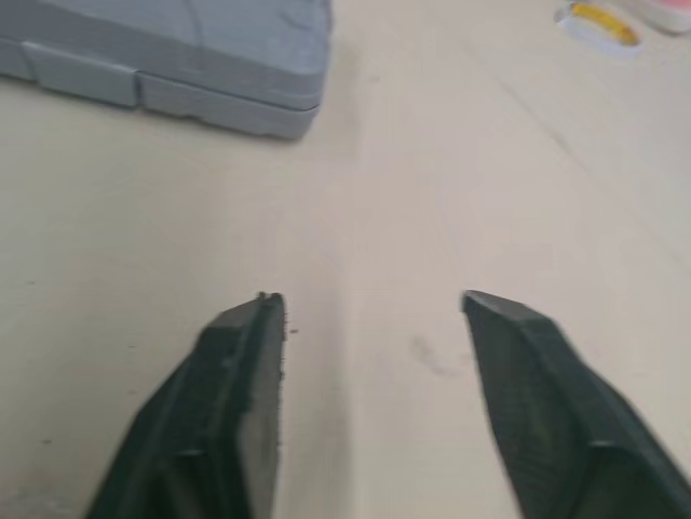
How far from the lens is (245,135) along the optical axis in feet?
0.666

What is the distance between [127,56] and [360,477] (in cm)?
18.1

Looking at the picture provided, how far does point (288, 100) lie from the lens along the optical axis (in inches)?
7.45

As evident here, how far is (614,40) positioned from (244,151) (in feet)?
1.528

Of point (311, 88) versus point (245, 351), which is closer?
point (245, 351)

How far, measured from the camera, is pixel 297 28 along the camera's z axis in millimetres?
192

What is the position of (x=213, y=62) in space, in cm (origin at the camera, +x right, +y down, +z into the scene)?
(-5.5, -8.0, 17.3)

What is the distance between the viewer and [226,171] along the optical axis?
0.188 metres

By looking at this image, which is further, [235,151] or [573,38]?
[573,38]

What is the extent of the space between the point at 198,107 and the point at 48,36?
5.8 cm

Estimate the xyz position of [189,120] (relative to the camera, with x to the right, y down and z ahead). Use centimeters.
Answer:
(-7.4, -6.4, 19.7)

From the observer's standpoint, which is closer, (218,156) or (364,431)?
(364,431)

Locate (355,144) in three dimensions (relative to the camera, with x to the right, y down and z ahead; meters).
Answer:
(0.004, -0.060, 0.222)

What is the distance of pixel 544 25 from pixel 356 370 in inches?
17.44

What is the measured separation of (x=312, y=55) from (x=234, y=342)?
0.511ft

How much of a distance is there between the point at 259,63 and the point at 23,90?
0.100 m

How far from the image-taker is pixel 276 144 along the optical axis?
207 millimetres

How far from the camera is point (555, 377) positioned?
6.4 cm

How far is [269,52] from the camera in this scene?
7.02 inches

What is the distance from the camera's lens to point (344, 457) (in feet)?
0.445

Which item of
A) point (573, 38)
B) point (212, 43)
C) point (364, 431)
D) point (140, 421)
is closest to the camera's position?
point (140, 421)

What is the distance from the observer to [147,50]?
0.553 feet

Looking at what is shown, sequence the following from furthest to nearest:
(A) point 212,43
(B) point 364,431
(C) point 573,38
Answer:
(C) point 573,38 > (A) point 212,43 > (B) point 364,431
